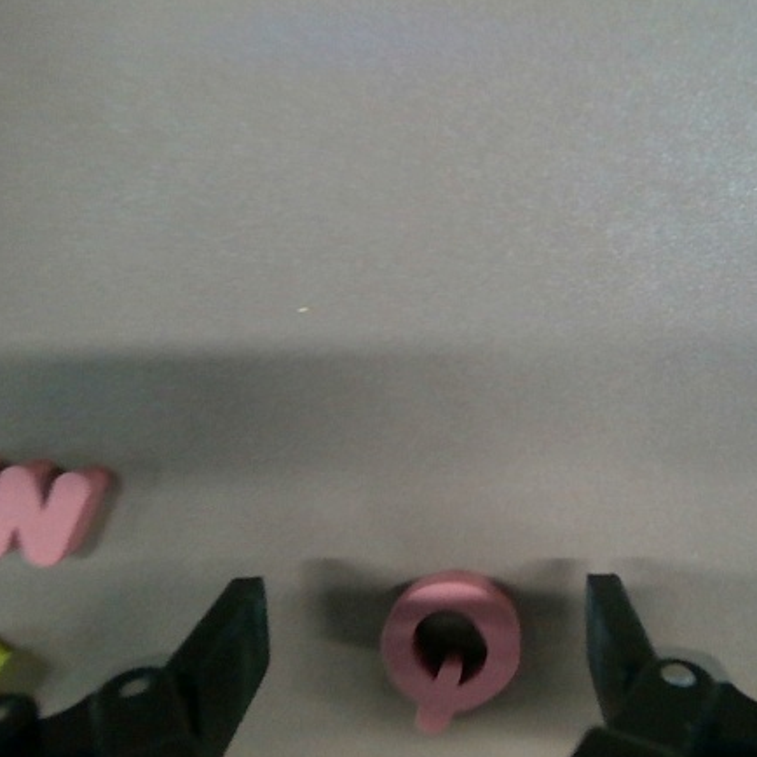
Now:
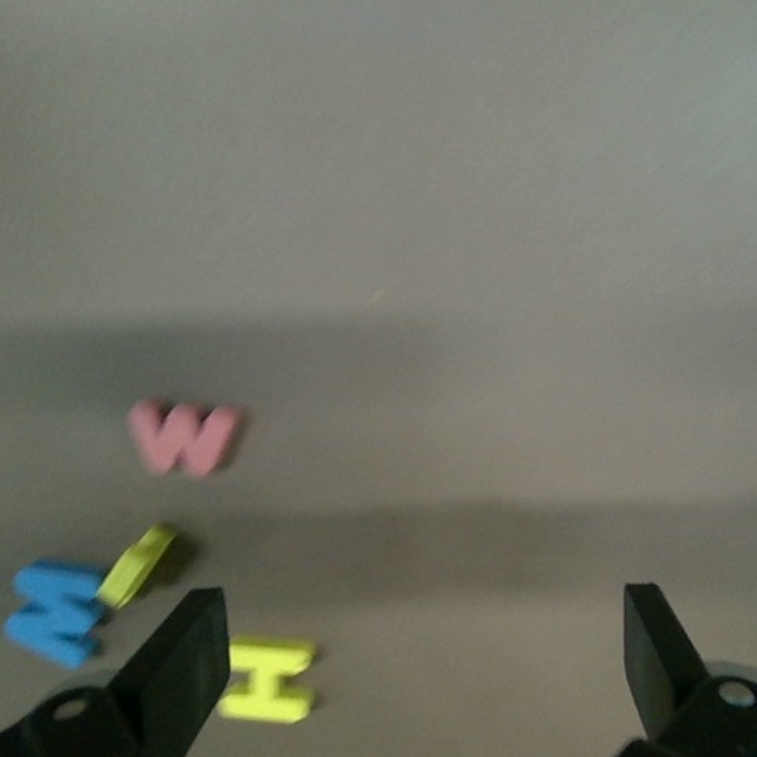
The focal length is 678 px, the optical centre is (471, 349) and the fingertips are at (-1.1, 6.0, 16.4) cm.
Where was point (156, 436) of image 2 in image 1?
out of view
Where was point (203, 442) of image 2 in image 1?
[49, 517]
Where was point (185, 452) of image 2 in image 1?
[24, 532]
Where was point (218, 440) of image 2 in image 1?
[72, 514]
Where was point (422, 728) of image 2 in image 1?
out of view
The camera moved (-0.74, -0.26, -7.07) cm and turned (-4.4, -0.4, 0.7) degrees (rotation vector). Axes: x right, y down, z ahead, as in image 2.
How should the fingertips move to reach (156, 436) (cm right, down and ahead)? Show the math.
In image 1: out of view, so can't triangulate
Depth by eye ≈ 23.6 cm
Right of the camera ≈ -11.1 cm
Down from the camera ≈ 3.1 cm
Offset = (right, down, depth) − fingertips = (-11.1, 3.1, 23.6) − (-1.1, 6.0, 16.4) = (-10.0, -2.9, 7.2) cm
If I closed now, would that point be between the fingertips? no
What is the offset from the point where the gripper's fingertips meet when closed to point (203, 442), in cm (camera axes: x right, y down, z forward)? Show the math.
In image 1: (49, 517)
Lens distortion: small
With the camera's turn undone = (49, 517) rotated by (4.4, 0.4, -0.7) degrees = (64, 467)
Shift in x = 64 − 203 = -139 px
Pixels from centre = 64 − 471 = -407 px
Depth = (focal length × move right − pixels from centre × move ahead) / shift = (678 × (-0.74) − (-407) × (-7.07)) / (-139) = (-501.72 − 2877.49) / (-139) = -3379.21 / (-139) = 24.3 cm
Right of the camera = (x − centre x) × depth / focal length = (203 − 471) × 24.3 / 678 = -9.6 cm
Down from the camera = (y − centre y) × depth / focal length = (442 − 349) × 24.3 / 678 = 3.3 cm
Offset = (right, down, depth) − fingertips = (-9.6, 3.3, 24.3) − (-1.1, 6.0, 16.4) = (-8.5, -2.7, 7.9) cm
If I closed now, would that point be between the fingertips? no
